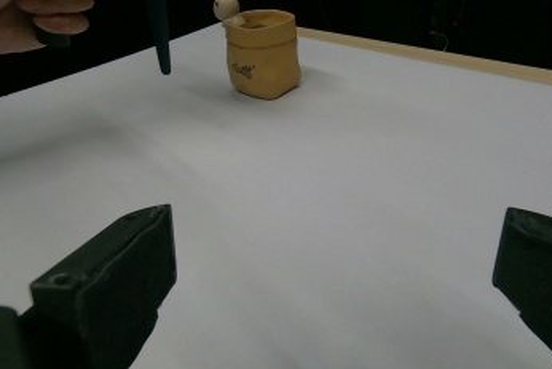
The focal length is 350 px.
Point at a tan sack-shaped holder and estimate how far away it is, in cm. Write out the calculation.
Location: (264, 55)
Endpoints: (226, 59), (298, 50)
Span in pixels = √((298 - 226)² + (59 - 50)²) = 73 px
True span ≈ 7.9 cm
Distance = focal length × true span / span in pixels = 350 × 7.9 / 73 = 37.9 cm
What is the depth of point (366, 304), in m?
0.19
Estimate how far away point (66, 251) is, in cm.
24.1
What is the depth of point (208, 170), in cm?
29.7
